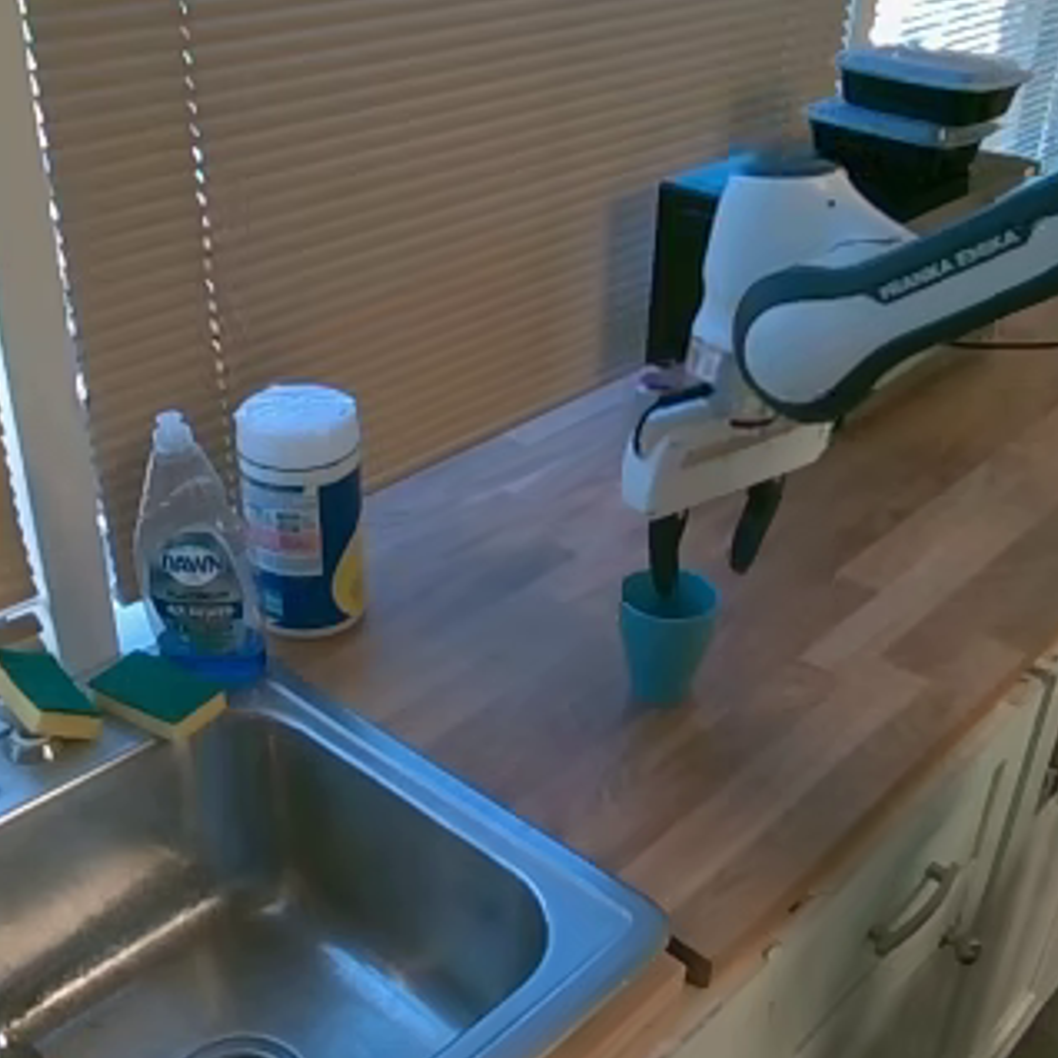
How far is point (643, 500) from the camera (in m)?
0.983
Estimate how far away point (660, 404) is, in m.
0.958
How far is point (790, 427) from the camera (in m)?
1.040
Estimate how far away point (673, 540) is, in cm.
103.5
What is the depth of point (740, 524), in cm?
110.5
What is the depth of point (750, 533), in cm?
109.9
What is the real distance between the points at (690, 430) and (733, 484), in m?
0.084
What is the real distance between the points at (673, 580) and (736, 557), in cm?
8.9
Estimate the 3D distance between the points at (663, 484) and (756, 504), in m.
0.139
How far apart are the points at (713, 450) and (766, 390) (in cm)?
15.7
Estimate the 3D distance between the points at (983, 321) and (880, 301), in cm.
5.8
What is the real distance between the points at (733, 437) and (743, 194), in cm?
18.6
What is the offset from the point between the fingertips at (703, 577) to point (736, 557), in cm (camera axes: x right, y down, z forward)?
3.2, -1.6, 1.7
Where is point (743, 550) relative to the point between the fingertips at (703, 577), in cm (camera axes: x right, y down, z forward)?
3.5, -2.2, 0.8
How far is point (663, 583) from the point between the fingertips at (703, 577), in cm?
5.2
